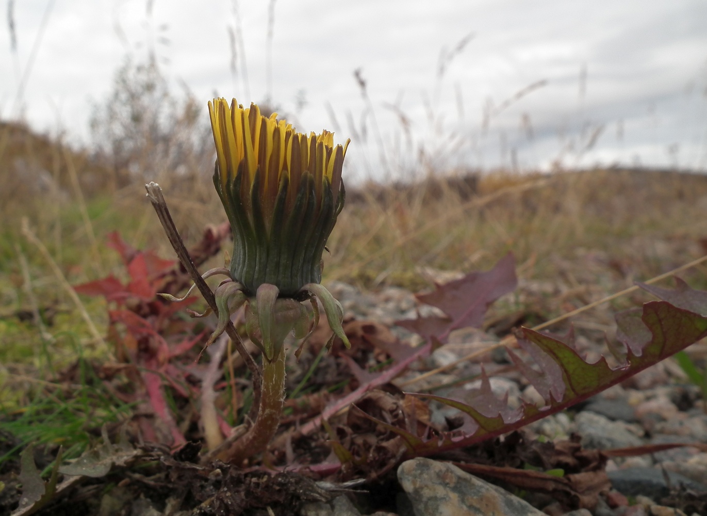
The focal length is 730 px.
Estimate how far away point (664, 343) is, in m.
0.116
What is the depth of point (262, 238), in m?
0.102
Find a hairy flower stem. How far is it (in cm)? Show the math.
Pixel: (264, 415)
Edge pixels: (240, 463), (283, 350)
Size in the image = √((283 − 240)² + (463 − 350)²) = 121 px
True size ≈ 1.9 cm
Depth = focal length × true size / size in the image = 730 × 1.9 / 121 = 11.5 cm
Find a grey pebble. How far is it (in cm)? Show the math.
Pixel: (455, 492)
Edge pixels: (397, 475), (543, 514)
Size in the image = √((543 − 397)² + (514 − 475)²) = 151 px
True size ≈ 2.5 cm
Depth = focal length × true size / size in the image = 730 × 2.5 / 151 = 12.1 cm
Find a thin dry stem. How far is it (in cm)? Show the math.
Pixel: (200, 281)
Edge pixels: (147, 184), (259, 401)
Size in the image = √((259 − 147)² + (401 − 184)²) = 244 px
True size ≈ 3.4 cm
Depth = focal length × true size / size in the image = 730 × 3.4 / 244 = 10.2 cm
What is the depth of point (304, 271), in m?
0.104
